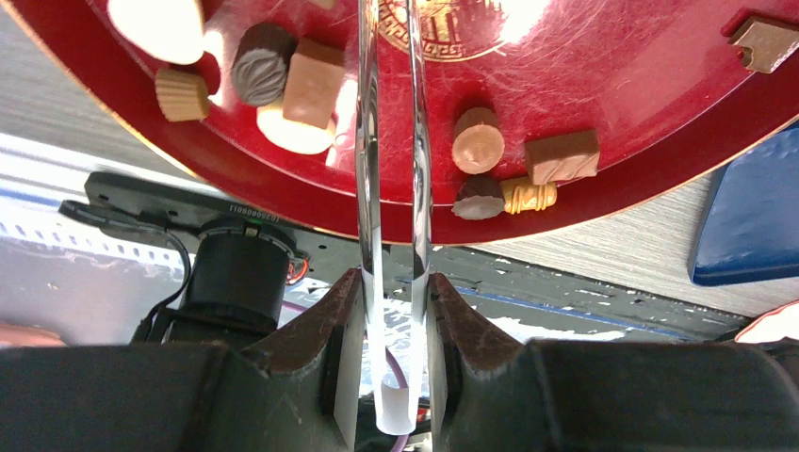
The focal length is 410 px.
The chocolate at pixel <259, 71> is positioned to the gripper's left.
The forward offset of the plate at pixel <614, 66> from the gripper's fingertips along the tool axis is 85 millimeters.
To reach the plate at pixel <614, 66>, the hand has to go right.
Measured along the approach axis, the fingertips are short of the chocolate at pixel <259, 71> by 72 millimeters.
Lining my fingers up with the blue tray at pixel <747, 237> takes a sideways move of 251 millimeters to the right.
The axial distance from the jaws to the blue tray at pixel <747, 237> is 97 millimeters.
